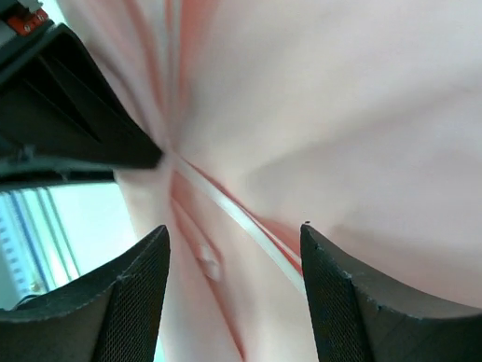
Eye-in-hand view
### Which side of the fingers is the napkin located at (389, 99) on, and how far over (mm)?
Right by 60 mm

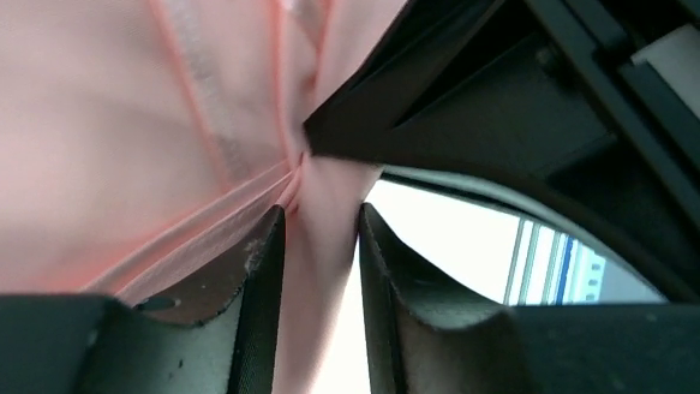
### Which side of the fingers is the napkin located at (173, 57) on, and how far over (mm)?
Left by 40 mm

